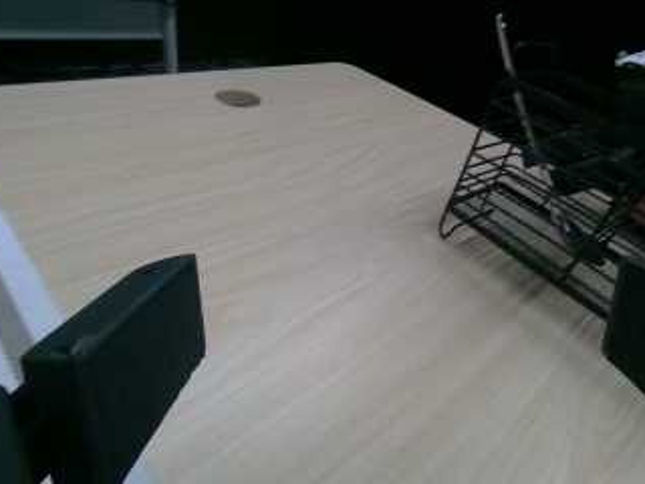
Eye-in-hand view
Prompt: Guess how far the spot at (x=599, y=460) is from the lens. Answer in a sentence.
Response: The camera sees the spot at (x=599, y=460) at a depth of 0.205 m.

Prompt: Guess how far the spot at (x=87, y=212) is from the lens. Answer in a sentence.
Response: The camera sees the spot at (x=87, y=212) at a depth of 0.303 m.

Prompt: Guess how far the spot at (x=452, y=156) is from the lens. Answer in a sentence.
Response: The camera sees the spot at (x=452, y=156) at a depth of 0.468 m.

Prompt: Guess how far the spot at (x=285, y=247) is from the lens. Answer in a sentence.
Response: The camera sees the spot at (x=285, y=247) at a depth of 0.303 m.

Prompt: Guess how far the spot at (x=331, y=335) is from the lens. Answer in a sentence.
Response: The camera sees the spot at (x=331, y=335) at a depth of 0.248 m.

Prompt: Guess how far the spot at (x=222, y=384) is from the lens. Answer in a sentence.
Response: The camera sees the spot at (x=222, y=384) at a depth of 0.216 m.

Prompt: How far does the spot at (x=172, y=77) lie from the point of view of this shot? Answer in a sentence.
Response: The camera sees the spot at (x=172, y=77) at a depth of 0.515 m.

